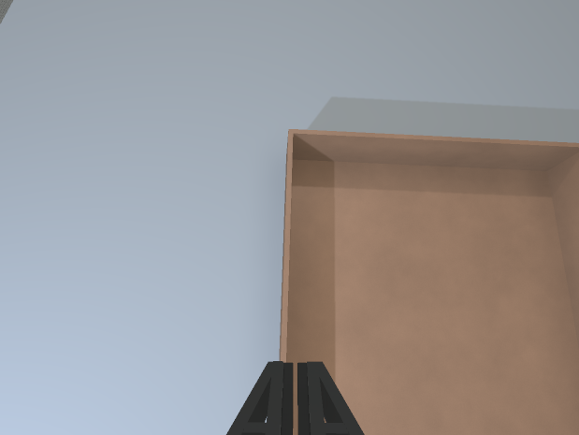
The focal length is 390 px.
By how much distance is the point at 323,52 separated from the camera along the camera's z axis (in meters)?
0.44

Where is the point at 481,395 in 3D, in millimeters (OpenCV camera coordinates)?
(165, 153, 340)

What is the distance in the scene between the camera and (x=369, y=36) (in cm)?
44.9

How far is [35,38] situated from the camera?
0.43 m

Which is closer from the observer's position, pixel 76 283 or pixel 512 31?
pixel 76 283

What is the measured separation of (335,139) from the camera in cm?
35.5

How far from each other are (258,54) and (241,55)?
19mm

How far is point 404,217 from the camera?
15.13 inches

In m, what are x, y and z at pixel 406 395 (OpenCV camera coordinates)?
(0.100, 0.152, 0.338)

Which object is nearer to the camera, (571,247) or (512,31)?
(571,247)

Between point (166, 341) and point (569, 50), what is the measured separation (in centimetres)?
53.8

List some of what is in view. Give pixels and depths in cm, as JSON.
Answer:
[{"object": "bin", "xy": [441, 282], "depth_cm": 36.7}]

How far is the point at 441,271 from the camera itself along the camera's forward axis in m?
0.37

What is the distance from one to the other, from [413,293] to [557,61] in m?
0.33

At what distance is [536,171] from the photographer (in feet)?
1.33

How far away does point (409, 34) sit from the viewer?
17.82 inches

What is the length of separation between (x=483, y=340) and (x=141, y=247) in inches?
12.68

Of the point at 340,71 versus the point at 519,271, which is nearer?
the point at 519,271
